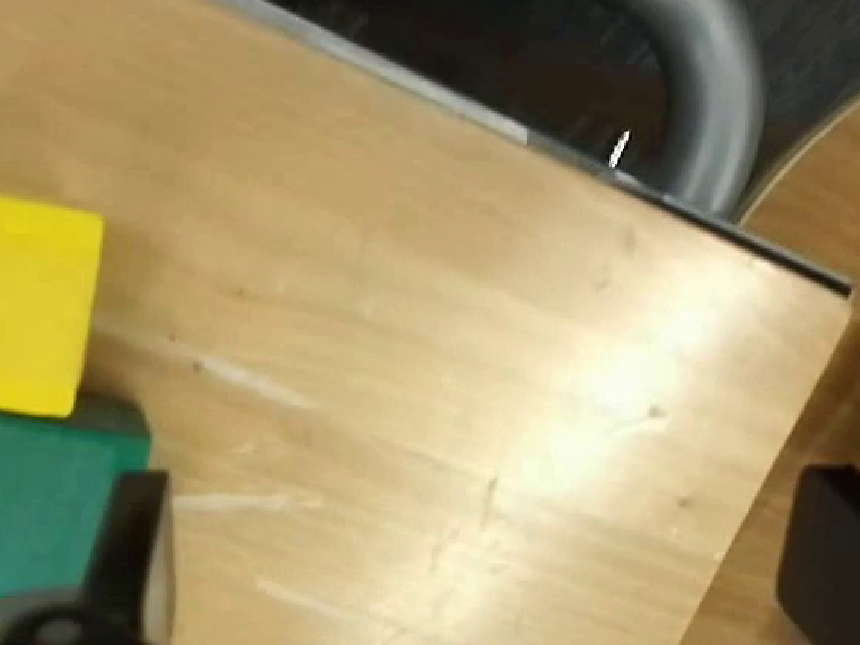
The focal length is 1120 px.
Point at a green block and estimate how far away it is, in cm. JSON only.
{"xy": [43, 467], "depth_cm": 22.5}
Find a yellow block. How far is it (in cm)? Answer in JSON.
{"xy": [2, 254], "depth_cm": 20.4}
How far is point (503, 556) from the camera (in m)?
0.285
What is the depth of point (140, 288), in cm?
24.5
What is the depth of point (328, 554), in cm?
27.5
